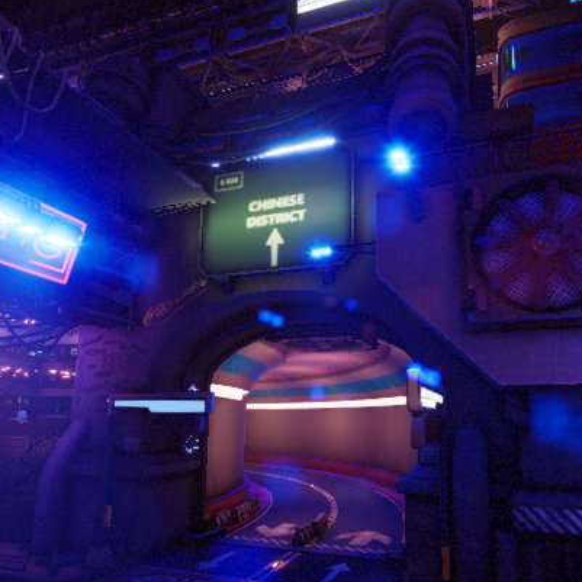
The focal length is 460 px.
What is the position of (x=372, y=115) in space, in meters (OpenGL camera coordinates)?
(3.90, 7.95, -22.22)

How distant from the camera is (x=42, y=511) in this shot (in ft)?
70.8

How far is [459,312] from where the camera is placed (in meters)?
13.0

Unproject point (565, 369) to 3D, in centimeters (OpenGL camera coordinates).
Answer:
(729, -209, -1146)

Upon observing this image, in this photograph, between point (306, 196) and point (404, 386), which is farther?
point (404, 386)

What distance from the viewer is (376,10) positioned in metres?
40.7

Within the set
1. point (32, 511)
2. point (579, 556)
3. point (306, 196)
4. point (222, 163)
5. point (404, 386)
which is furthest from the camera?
point (404, 386)

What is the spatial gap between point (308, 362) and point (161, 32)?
122ft

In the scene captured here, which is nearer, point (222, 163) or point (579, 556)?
point (579, 556)

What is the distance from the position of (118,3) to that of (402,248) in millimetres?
49747

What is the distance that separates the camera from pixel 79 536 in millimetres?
22010

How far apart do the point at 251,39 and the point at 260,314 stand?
108 ft

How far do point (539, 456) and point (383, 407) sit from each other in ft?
107

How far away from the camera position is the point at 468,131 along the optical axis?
1933cm

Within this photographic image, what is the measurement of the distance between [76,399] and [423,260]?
775 inches

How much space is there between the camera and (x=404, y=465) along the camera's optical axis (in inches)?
1556

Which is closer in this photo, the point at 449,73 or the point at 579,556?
the point at 579,556

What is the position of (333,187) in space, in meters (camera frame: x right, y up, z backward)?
(1.98, 4.39, -20.96)

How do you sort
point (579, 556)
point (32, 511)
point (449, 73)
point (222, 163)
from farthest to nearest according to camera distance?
point (32, 511) → point (222, 163) → point (449, 73) → point (579, 556)

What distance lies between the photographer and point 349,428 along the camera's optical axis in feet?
171

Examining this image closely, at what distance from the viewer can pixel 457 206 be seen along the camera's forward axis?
1379cm

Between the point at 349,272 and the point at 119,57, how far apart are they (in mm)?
18053

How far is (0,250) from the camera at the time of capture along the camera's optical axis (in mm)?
17804
